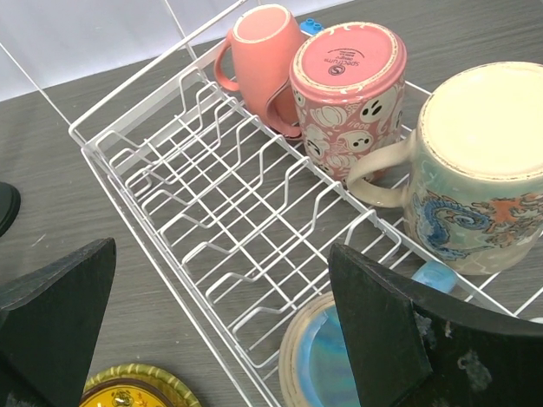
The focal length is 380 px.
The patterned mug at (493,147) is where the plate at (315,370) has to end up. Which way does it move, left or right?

right

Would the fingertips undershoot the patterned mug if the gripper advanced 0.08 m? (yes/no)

No

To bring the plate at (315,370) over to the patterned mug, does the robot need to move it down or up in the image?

up

